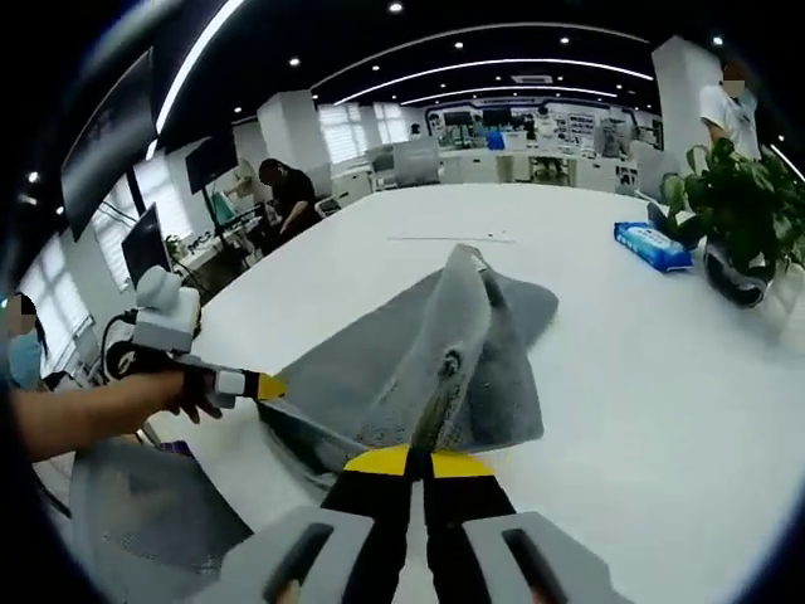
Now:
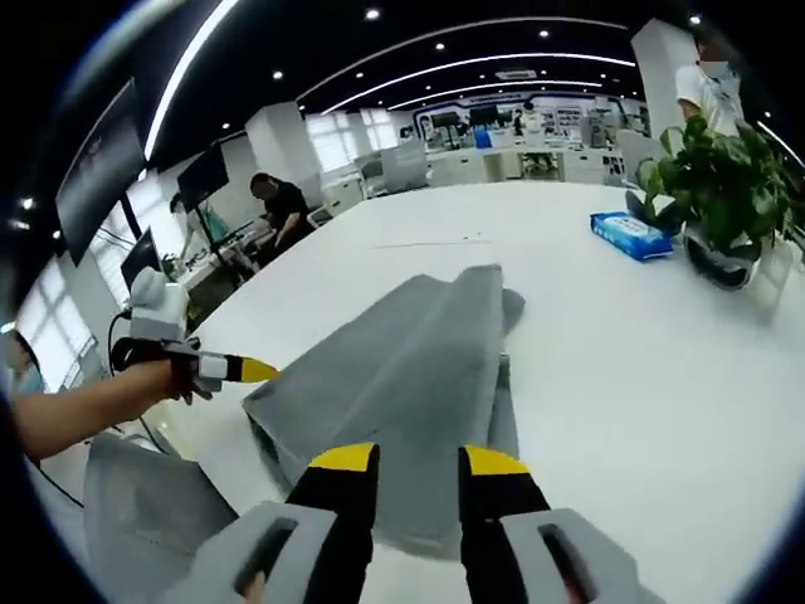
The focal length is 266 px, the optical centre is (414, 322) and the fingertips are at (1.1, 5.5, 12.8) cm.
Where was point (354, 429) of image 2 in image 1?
[374, 428]
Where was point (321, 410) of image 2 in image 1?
[337, 407]
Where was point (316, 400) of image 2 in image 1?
[331, 396]
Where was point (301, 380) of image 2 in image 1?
[314, 373]
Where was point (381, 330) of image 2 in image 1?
[403, 323]
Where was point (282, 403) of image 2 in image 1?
[293, 399]
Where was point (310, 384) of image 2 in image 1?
[325, 382]
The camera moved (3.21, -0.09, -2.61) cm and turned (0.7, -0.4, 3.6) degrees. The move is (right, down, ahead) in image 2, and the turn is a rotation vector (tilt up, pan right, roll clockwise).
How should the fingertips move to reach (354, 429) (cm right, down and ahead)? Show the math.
In image 1: (374, 428)
Lens distortion: too large to triangulate
Depth by eye ~ 21.8 cm
Right of the camera ~ -5.3 cm
Down from the camera ~ 9.5 cm
From the fingertips = (right, down, depth) - fingertips = (-5.3, 9.5, 21.8) - (1.1, 5.5, 12.8) = (-6.4, 4.0, 9.0) cm
Would the fingertips close on that exact spot? no
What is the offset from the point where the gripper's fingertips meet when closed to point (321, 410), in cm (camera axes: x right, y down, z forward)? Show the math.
In image 1: (337, 407)
Lens distortion: too large to triangulate
Depth by eye ~ 25.6 cm
Right of the camera ~ -9.7 cm
Down from the camera ~ 9.2 cm
From the fingertips = (right, down, depth) - fingertips = (-9.7, 9.2, 25.6) - (1.1, 5.5, 12.8) = (-10.8, 3.7, 12.8) cm
Would the fingertips close on that exact spot? no
